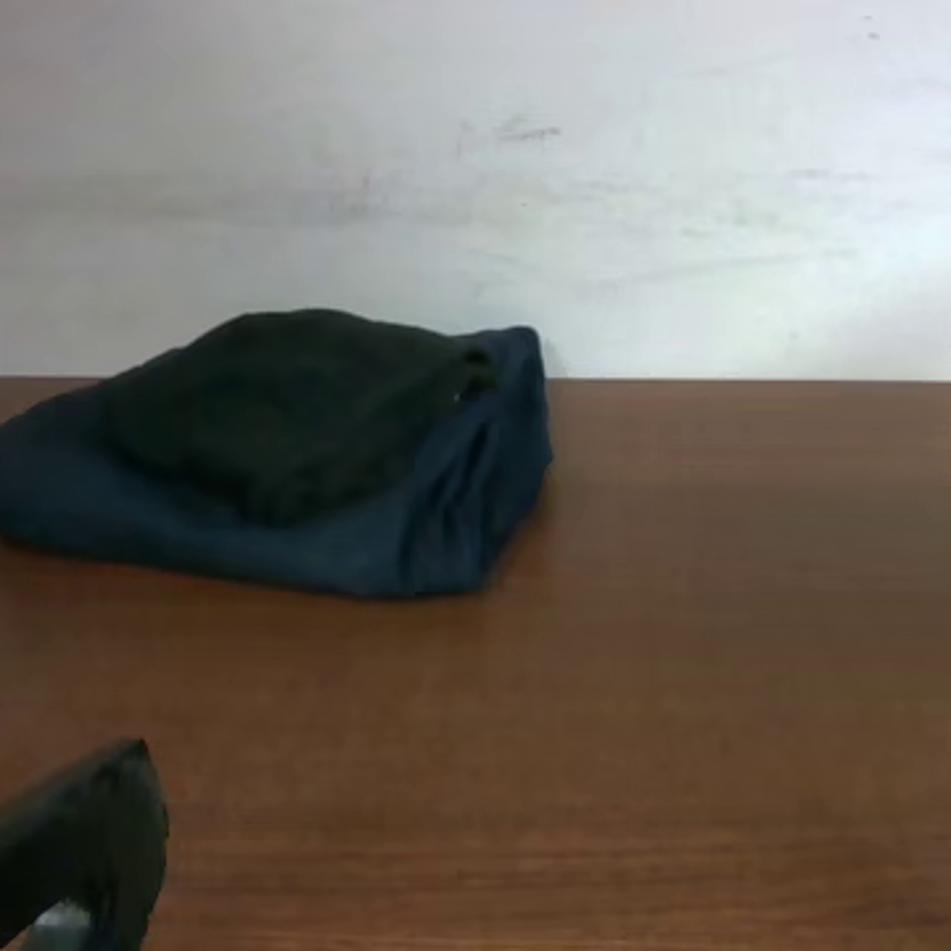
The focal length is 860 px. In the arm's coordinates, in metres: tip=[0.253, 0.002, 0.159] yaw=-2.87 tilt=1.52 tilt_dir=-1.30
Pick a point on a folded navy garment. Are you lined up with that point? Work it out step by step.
Folded navy garment: pixel (373, 548)
Spot straight below the gripper: below the picture
Error right in the picture ≈ -0.095 m
Error up in the picture ≈ 0.257 m
Picture right, in the arm's axes = (cos(yaw), sin(yaw)) = (cos(-2.87), sin(-2.87)) = (-0.963, -0.268)
Picture up, in the arm's axes = (-sin(yaw), cos(yaw)) = (0.268, -0.963)
Move = error right × picture right + error up × picture up = -0.095 × (-0.963, -0.268) + 0.257 × (0.268, -0.963) = (0.160, -0.222) m
New position = tip + move = (0.253, 0.002) + (0.160, -0.222) = (0.413, -0.220) m
Distance to move = √(0.160² + (-0.222)²) = 0.274 m
Lined up (within 0.02 m)? 0.274 ≥ 0.02, so no
